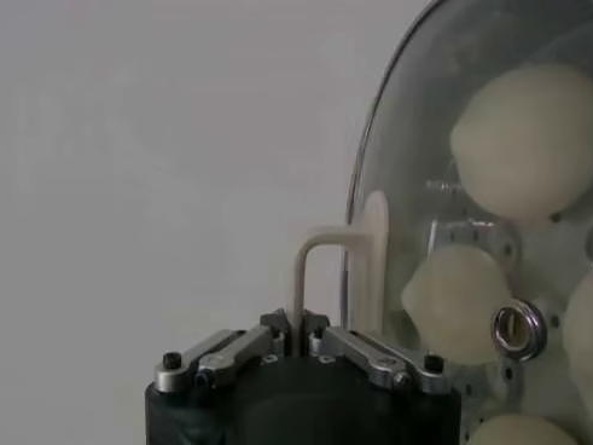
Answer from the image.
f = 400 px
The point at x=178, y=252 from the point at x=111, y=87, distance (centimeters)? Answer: 21.5 cm.
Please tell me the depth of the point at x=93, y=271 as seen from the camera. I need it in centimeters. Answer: 45.2 cm.
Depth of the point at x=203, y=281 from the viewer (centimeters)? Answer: 47.7 cm.
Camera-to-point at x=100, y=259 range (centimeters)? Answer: 45.4 cm.
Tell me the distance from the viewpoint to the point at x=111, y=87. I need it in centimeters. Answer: 46.6 cm.
